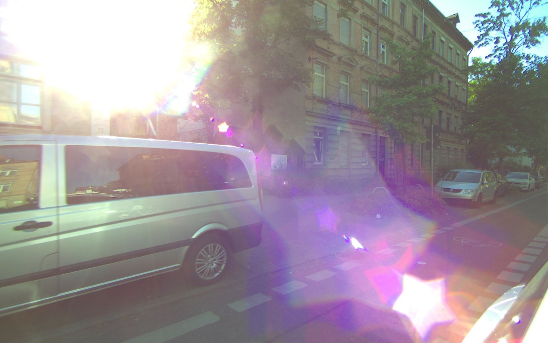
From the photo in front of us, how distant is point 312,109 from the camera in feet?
49.8

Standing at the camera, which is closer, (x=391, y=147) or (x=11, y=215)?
(x=11, y=215)

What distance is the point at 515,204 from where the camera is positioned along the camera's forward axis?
12.9 meters

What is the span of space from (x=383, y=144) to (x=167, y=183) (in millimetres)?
19885

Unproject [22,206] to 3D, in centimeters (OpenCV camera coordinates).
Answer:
(-222, 33, 254)

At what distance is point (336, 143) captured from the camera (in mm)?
16627

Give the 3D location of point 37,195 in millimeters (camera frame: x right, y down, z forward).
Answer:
(-2176, 249, 2643)

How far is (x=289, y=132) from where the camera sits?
622 inches

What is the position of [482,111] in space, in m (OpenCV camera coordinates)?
(15.64, -4.05, 20.91)

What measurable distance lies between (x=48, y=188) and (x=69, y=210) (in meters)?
0.27

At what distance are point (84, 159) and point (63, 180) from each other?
30cm

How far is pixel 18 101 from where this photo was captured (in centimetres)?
777

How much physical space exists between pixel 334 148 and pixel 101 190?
14.6 m

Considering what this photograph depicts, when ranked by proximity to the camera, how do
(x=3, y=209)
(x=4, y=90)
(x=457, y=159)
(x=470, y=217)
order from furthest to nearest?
(x=457, y=159)
(x=470, y=217)
(x=4, y=90)
(x=3, y=209)

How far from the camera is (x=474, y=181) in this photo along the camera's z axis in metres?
12.2

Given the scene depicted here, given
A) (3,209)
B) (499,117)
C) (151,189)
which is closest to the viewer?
(3,209)

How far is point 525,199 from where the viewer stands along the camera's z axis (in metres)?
15.1

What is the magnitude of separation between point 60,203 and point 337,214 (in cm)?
733

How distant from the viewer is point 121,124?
101 ft

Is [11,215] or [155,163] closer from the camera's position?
[11,215]

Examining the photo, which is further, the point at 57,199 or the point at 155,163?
the point at 155,163

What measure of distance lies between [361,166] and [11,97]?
55.2 ft

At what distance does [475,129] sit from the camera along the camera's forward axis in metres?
19.0
